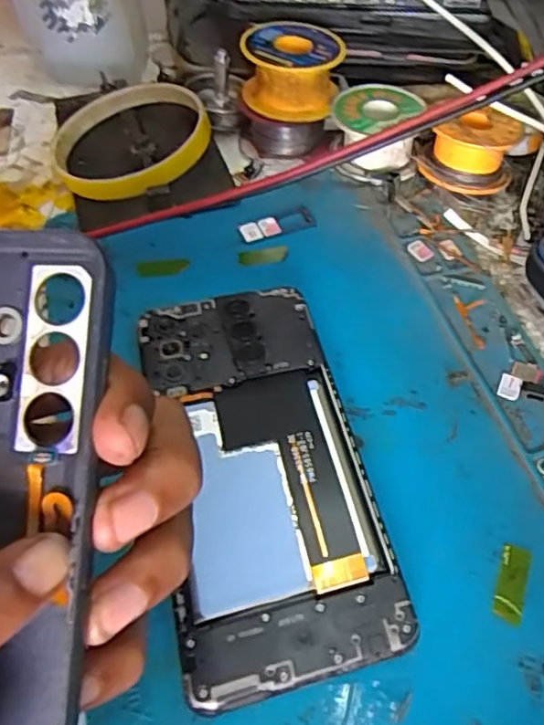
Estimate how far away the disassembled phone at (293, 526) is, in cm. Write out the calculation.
Edge pixels: (207, 298), (304, 686)
Real size parallel to the image plane ≈ 14.8 cm
Apparent size = √((304 − 207)² + (686 − 298)²) = 400 px
Focal length ≈ 630 px
Depth = focal length × real size ÷ apparent size = 630 × 14.8 ÷ 400 = 23.3 cm
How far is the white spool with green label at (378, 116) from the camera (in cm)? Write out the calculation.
Edge pixels: (331, 108), (426, 107)
Real size parallel to the image plane ≈ 5.4 cm
Apparent size = √((426 − 331)² + (108 − 107)²) = 95 px
Depth = focal length × real size ÷ apparent size = 630 × 5.4 ÷ 95 = 35.8 cm
